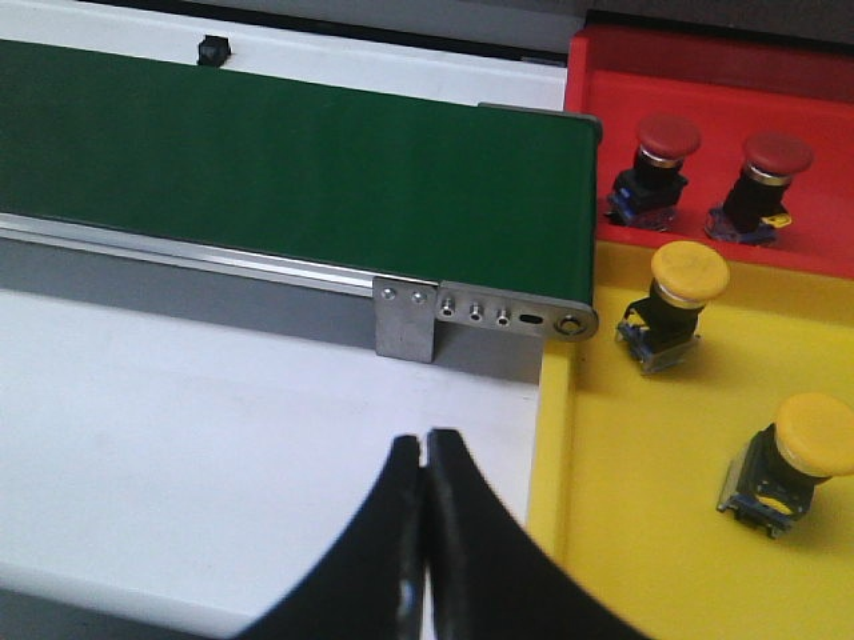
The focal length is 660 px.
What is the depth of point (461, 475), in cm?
9.5
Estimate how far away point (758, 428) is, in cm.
35.6
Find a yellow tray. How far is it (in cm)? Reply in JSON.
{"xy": [635, 450], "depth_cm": 34.7}
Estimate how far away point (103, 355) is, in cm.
37.8
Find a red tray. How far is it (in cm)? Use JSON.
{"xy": [739, 87], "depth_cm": 55.2}
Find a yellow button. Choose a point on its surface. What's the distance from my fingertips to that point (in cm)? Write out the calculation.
Where the fingertips would meet: at (439, 484), depth ≈ 11.7 cm
Yellow button: at (814, 423), depth ≈ 27.3 cm
Forward = object depth - fingertip depth = 27.3 - 11.7 = 15.6 cm
Right of the fingertips ≈ 15.8 cm
Down from the fingertips ≈ 1.7 cm
Total distance = √(forward² + right² + down²) = √(15.6² + 15.8² + 1.7²) = 22.3 cm
